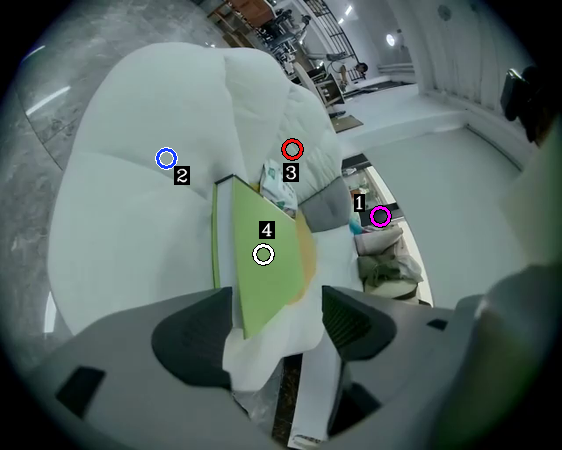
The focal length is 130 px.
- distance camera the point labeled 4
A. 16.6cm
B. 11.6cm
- A. 16.6cm
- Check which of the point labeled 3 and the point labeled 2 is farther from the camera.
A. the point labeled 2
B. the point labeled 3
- B. the point labeled 3
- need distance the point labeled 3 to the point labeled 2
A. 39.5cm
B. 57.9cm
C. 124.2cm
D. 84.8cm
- A. 39.5cm
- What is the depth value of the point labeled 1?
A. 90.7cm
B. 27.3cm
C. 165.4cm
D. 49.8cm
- A. 90.7cm
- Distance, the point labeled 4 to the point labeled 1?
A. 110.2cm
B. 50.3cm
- A. 110.2cm
